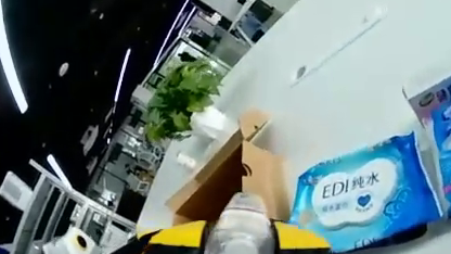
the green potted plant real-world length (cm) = 37.0
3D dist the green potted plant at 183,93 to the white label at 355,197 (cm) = 68.6
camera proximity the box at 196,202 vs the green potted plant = box
